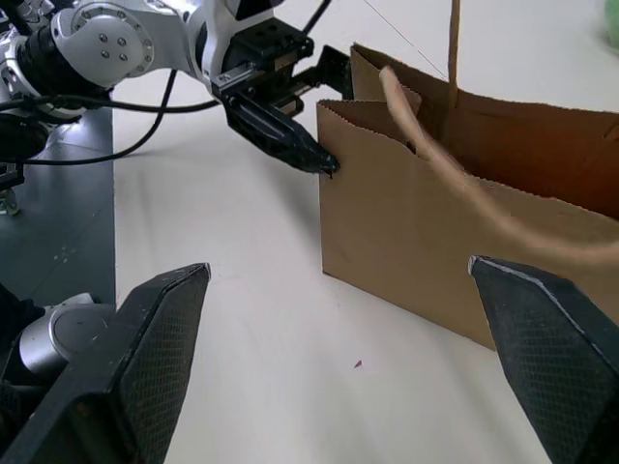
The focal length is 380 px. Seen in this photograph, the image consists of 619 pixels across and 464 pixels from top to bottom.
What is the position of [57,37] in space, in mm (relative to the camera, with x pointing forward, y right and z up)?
(256, -167, 132)

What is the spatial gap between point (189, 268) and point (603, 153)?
0.178 m

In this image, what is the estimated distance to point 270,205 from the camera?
34.3cm

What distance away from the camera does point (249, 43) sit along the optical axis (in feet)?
0.726

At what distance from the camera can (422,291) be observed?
246 mm

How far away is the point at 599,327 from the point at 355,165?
0.146 metres

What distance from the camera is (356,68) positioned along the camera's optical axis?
0.222 metres

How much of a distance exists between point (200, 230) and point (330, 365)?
161 millimetres

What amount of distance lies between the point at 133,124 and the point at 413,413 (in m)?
0.383

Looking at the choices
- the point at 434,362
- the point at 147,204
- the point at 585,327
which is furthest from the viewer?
the point at 147,204

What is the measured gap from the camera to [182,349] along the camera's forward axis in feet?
0.262

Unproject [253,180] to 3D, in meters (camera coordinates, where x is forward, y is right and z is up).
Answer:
(0.360, -0.048, 0.048)

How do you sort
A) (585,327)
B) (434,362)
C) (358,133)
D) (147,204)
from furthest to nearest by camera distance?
(147,204), (434,362), (358,133), (585,327)

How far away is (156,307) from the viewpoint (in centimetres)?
7.1

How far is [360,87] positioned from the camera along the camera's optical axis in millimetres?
226

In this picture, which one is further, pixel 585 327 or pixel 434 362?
pixel 434 362

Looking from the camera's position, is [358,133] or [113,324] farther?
[358,133]

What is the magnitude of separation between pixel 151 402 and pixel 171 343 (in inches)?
0.46

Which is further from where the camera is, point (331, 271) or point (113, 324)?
point (331, 271)

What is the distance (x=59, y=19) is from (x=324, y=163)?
0.207 meters

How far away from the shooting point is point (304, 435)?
23.4 centimetres

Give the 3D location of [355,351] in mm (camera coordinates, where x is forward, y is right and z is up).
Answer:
(262, 35, -82)

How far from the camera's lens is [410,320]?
0.886 ft
